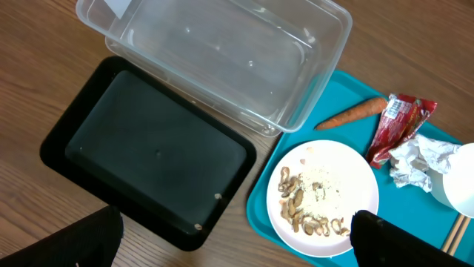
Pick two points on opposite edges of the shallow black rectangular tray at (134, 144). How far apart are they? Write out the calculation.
Actual size ≈ 27.7 cm
Opposite edges: (72, 103), (227, 203)
Size in pixels = √((227 - 72)² + (203 - 103)²) = 184 px
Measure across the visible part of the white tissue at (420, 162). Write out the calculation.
Actual size ≈ 7.7 cm
Opposite edges: (415, 185), (427, 138)
Size in pixels = √((427 - 415)² + (185 - 138)²) = 49 px
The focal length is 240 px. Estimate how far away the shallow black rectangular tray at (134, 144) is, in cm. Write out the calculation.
Depth = focal length × actual size / size in pixels = 240 × 27.7 / 184 = 36.1 cm
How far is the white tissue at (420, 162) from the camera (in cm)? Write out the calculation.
Depth = focal length × actual size / size in pixels = 240 × 7.7 / 49 = 37.7 cm
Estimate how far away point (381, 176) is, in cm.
41.6
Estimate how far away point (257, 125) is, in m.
0.395
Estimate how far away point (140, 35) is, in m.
0.388
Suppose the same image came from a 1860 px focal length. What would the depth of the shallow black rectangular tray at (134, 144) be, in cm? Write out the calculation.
Depth = focal length × actual size / size in pixels = 1860 × 27.7 / 184 = 280.0 cm
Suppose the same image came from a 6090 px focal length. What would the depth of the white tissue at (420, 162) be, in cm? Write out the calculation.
Depth = focal length × actual size / size in pixels = 6090 × 7.7 / 49 = 957.0 cm
